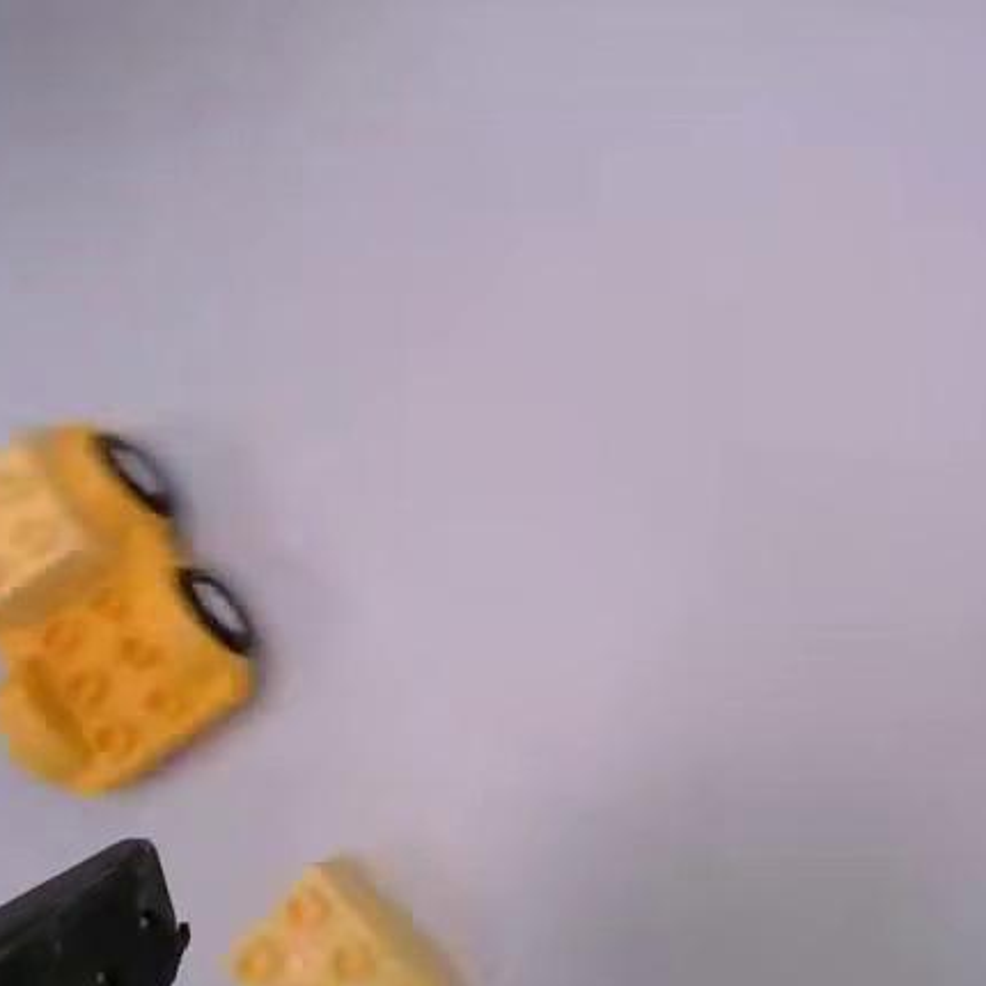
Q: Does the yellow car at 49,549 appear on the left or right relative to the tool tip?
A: left
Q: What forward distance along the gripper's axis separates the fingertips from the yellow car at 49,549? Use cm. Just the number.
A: 12.5
